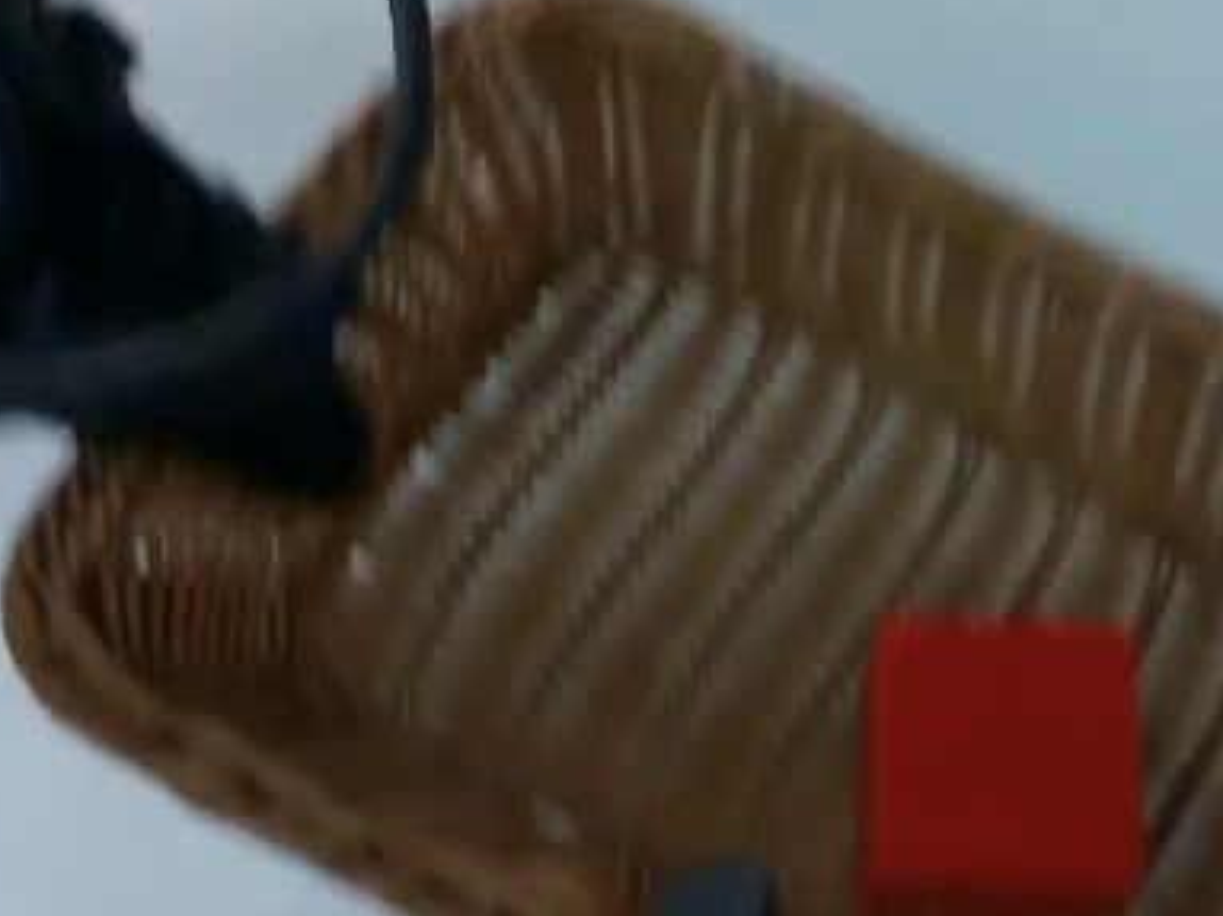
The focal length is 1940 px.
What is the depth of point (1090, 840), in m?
0.46
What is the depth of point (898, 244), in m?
0.53
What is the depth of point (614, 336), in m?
0.58
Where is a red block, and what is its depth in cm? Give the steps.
Position in the image: (1001, 726)
Edge pixels: (863, 772), (1141, 772)
Apparent size = 1141 − 863 = 278 px
Physical size ≈ 6.7 cm
Depth = focal length × physical size ÷ apparent size = 1940 × 6.7 ÷ 278 = 46.8 cm
